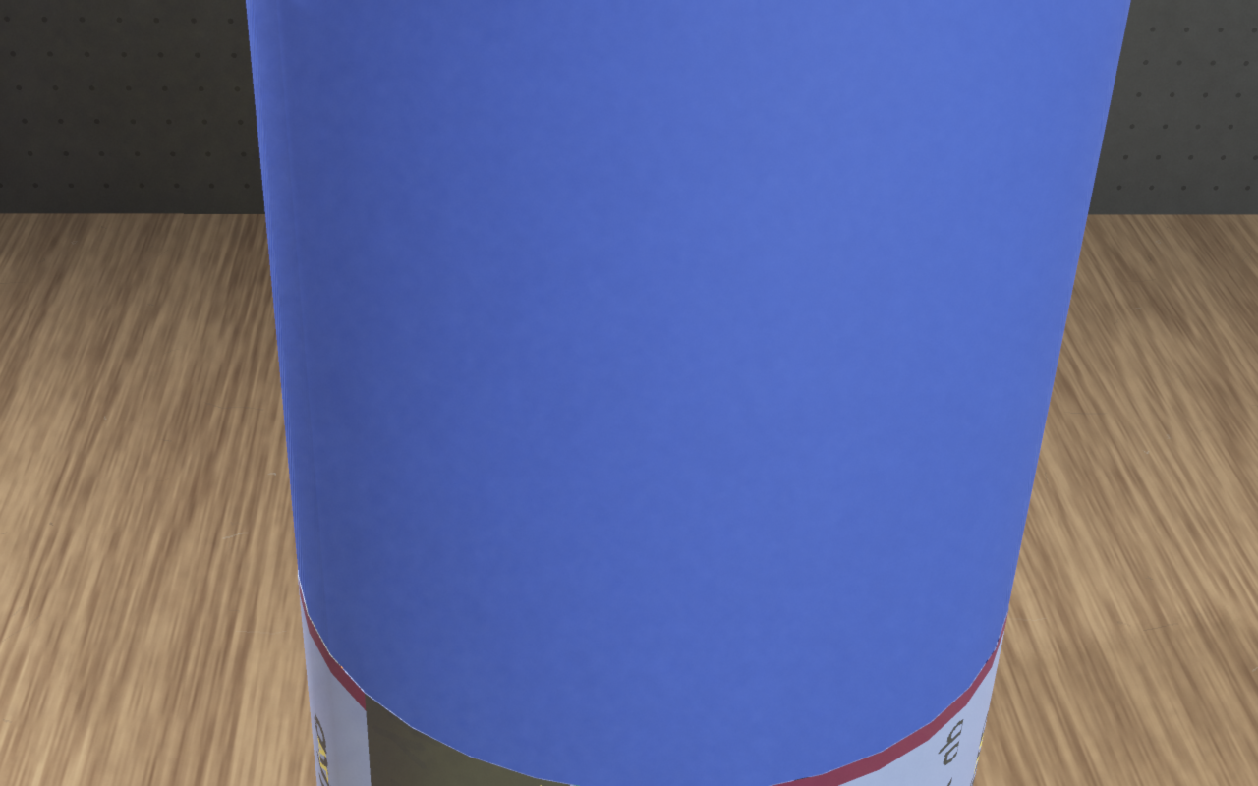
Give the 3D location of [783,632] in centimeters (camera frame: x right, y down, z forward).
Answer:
(1.5, 2.3, 16.5)

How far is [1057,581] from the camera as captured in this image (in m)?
0.454

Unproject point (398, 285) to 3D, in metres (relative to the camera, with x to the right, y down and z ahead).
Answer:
(-0.021, -0.010, 0.152)

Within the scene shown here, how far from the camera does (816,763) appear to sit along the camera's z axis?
0.177m

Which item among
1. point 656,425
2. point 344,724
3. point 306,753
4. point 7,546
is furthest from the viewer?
point 7,546

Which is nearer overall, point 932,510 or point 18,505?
point 932,510

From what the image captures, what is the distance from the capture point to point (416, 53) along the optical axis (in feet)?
0.454

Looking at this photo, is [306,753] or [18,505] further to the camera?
[18,505]

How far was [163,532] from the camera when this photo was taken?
45.9 centimetres

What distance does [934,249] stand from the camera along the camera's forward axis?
0.482 ft

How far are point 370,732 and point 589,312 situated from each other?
68 millimetres

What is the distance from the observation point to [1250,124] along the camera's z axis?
62.5cm

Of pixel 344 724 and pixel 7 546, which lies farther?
pixel 7 546

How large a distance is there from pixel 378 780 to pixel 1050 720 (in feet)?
0.838

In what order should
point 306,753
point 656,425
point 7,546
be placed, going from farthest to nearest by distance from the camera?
point 7,546 → point 306,753 → point 656,425

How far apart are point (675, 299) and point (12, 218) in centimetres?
52.0

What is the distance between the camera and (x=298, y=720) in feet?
1.313

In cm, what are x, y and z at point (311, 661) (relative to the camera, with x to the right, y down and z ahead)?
(-3.8, 3.2, 20.2)

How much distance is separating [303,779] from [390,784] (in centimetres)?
20.4

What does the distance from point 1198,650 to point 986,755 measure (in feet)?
0.239

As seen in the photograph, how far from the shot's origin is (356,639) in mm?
183

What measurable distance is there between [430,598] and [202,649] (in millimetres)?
268

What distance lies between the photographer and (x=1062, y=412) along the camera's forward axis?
1.721 feet
